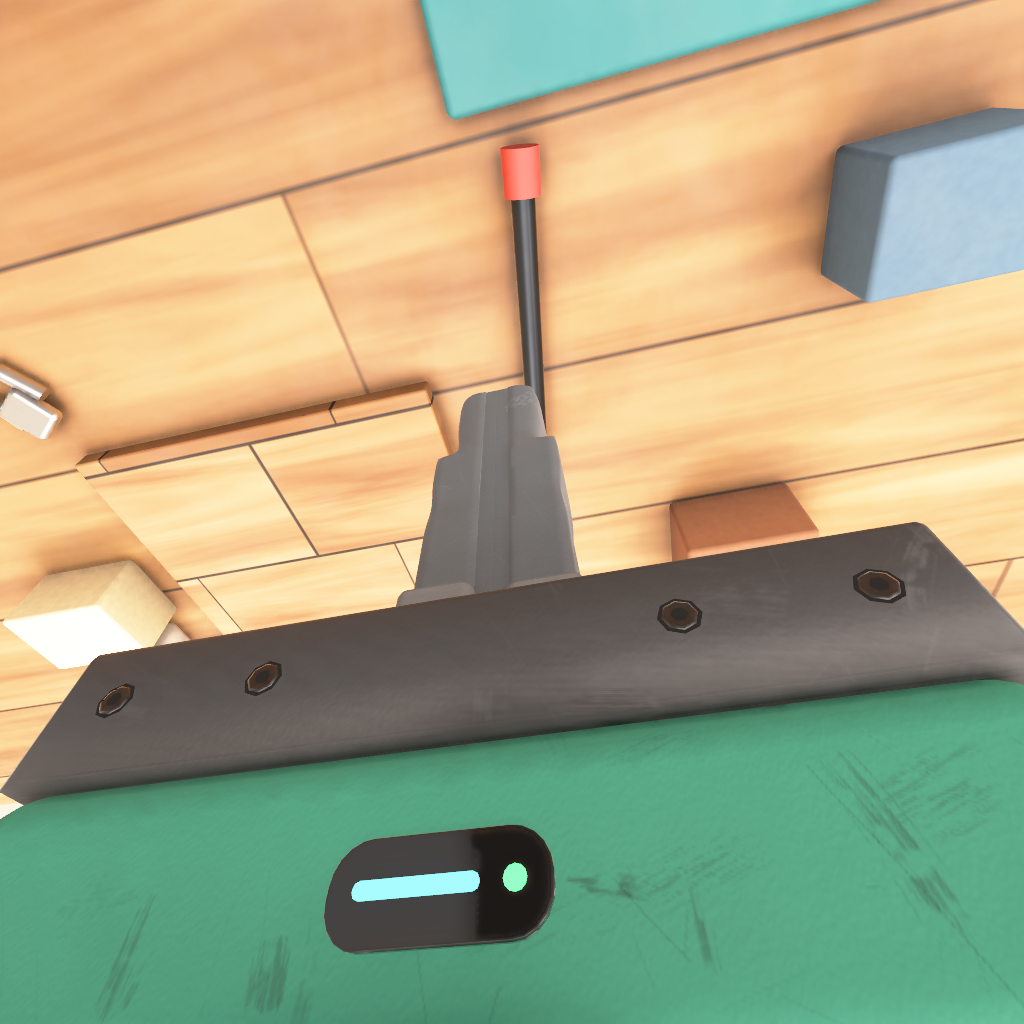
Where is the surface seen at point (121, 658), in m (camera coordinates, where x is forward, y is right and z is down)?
(0.075, -0.054, 0.020)

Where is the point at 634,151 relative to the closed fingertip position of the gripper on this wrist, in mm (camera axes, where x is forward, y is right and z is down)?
(105, 60, -146)

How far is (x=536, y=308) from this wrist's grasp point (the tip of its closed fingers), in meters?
0.162

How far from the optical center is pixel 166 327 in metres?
0.306

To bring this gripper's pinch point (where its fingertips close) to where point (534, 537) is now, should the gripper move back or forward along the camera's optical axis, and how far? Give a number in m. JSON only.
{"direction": "back", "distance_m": 0.057}

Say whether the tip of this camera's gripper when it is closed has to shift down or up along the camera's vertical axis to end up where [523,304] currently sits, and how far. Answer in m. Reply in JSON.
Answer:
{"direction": "up", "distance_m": 0.085}

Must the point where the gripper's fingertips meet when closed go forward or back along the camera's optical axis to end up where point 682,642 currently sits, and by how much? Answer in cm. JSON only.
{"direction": "back", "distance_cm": 9.4}

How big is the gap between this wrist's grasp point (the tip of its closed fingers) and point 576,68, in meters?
0.181

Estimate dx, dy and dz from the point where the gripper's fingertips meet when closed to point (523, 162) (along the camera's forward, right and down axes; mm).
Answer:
(92, 7, -133)

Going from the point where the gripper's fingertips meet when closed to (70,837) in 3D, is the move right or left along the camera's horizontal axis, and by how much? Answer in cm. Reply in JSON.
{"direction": "left", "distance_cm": 4.3}

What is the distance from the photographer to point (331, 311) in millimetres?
301

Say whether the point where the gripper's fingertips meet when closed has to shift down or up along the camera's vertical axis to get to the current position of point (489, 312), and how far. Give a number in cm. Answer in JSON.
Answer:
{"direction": "up", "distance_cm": 8.7}

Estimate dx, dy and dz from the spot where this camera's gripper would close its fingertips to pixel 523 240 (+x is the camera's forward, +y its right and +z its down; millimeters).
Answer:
(115, 8, -109)

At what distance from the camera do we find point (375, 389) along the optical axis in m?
0.331

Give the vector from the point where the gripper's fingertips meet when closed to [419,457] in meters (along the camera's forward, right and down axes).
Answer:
(0.195, -0.058, -0.010)

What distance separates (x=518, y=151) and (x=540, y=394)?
0.402 ft

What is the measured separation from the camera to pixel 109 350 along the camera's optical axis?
0.314 m

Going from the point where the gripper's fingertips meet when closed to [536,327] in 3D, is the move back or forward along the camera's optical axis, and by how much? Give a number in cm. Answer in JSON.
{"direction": "forward", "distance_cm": 14.4}
